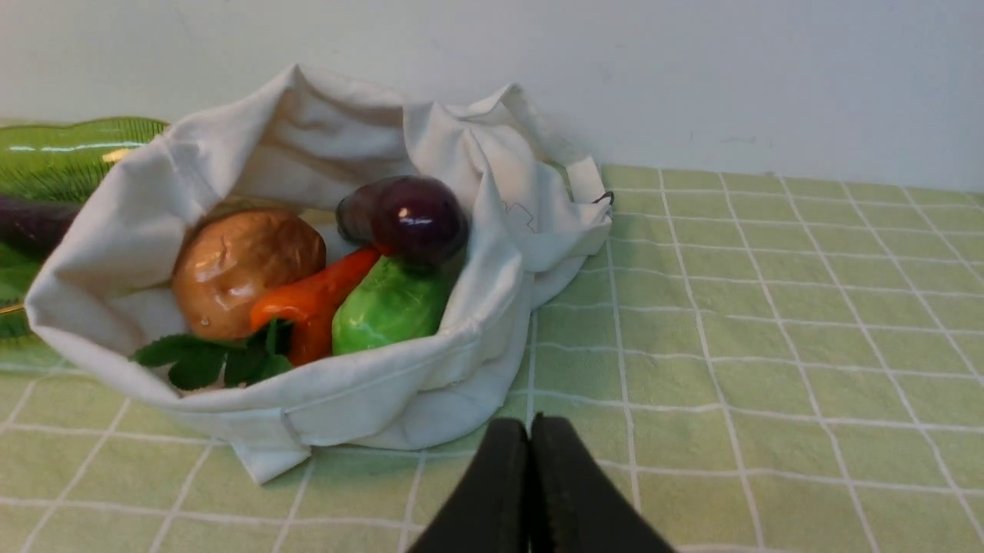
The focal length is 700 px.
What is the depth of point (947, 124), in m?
0.55
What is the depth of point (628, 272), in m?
0.46
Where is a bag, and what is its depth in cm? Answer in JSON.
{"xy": [326, 133], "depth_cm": 39.1}
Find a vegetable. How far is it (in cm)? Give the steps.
Position in the image: (390, 312)
Opposite edges: (337, 311), (450, 289)
Span in pixels = sqrt((450 - 337)^2 + (311 - 289)^2) = 115 px
Physical span: about 5.6 cm
Depth = focal length * physical span / span in pixels = 700 * 5.6 / 115 = 34.1 cm
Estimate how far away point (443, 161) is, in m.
0.36
